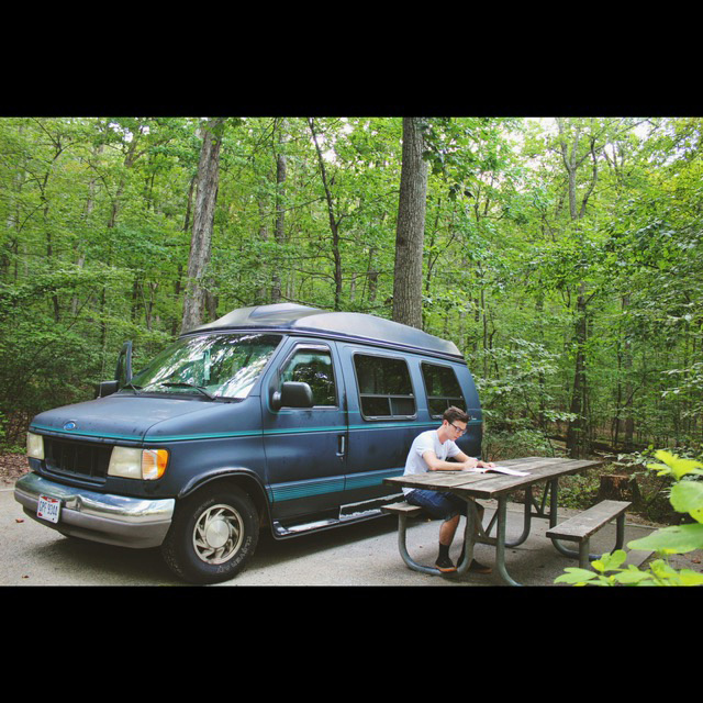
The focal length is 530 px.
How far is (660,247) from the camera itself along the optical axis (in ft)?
26.0

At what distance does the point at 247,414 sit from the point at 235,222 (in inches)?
574

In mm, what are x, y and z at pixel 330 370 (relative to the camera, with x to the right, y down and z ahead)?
(-240, 215, 5973)

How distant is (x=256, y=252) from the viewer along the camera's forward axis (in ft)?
41.0

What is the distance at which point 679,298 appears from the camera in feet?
22.9

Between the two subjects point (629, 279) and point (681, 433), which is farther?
point (681, 433)

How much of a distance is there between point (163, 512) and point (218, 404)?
1029 millimetres

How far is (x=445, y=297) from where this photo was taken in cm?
1134

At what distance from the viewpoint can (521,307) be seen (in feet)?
55.2

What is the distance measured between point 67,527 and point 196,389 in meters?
1.55

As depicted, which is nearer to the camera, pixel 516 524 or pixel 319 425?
pixel 319 425

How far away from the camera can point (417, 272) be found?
946cm

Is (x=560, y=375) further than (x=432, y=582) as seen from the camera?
Yes

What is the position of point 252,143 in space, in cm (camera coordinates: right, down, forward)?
(-274, -573, 1469)

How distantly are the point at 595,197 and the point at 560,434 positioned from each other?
1006 centimetres

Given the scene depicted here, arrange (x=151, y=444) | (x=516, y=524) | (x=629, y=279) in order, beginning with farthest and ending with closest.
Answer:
(x=629, y=279)
(x=516, y=524)
(x=151, y=444)

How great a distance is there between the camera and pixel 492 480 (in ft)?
15.6

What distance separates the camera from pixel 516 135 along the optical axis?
73.0 feet

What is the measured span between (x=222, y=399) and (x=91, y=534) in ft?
4.92

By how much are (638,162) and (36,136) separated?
58.0ft

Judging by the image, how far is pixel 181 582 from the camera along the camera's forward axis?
173 inches

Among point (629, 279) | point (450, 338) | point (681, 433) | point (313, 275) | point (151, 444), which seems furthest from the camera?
point (450, 338)

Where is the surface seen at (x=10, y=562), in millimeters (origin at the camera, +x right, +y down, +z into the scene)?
(-2989, 1853, 4672)
